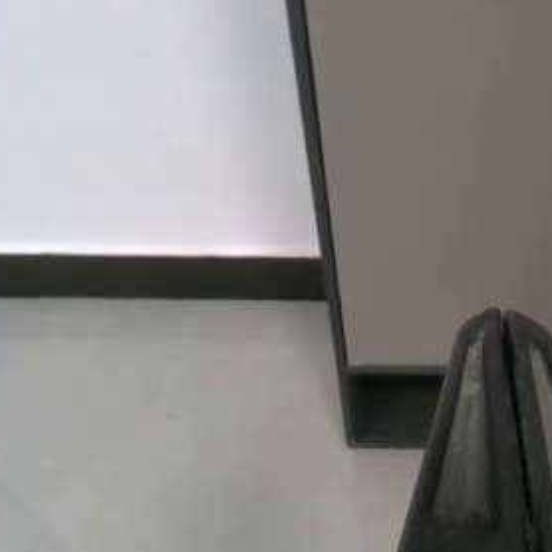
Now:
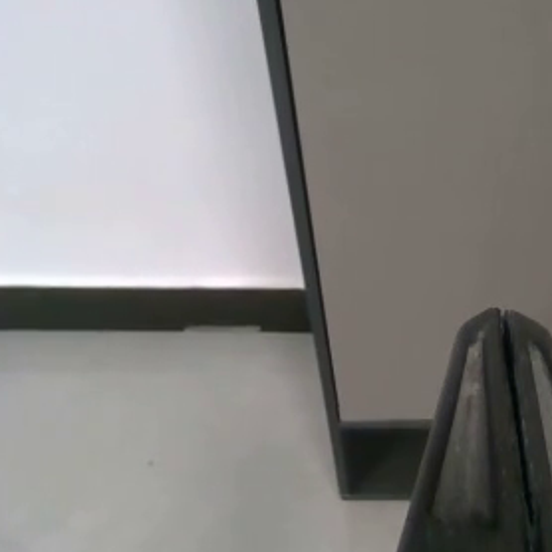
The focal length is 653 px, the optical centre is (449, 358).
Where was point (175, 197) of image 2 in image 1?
[198, 170]
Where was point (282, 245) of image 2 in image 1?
[298, 218]
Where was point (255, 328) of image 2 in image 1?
[272, 296]
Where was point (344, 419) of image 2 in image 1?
[352, 364]
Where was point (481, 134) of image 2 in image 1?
[480, 93]
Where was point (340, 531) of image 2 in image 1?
[347, 482]
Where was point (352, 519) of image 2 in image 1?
[358, 468]
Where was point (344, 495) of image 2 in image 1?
[351, 443]
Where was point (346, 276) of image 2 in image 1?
[360, 226]
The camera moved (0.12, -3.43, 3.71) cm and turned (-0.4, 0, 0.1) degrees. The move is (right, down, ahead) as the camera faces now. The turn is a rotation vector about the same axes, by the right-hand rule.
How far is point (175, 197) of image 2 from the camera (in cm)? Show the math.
In image 1: (198, 170)
Lens distortion: small
Corrected for the turn = (198, 170) rotated by (0.4, 0, -0.1) degrees = (197, 165)
Parallax in y = 165 - 197 = -32 px
Pixels from centre = 165 - 358 = -193 px
Depth = (focal length * move down - pixels from centre * move ahead) / parallax = (653 * (-3.43) - (-193) * 3.71) / (-32) = (-2239.79 - (-716.03)) / (-32) = -1523.76 / (-32) = 47.6 cm
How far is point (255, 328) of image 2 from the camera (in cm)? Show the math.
In image 1: (272, 296)
Lens distortion: small
Corrected for the turn = (272, 296) rotated by (0.4, 0, -0.1) degrees = (272, 292)
Parallax in y = 292 - 328 = -36 px
Pixels from centre = 292 - 358 = -66 px
Depth = (focal length * move down - pixels from centre * move ahead) / parallax = (653 * (-3.43) - (-66) * 3.71) / (-36) = (-2239.79 - (-244.86)) / (-36) = -1994.93 / (-36) = 55.4 cm
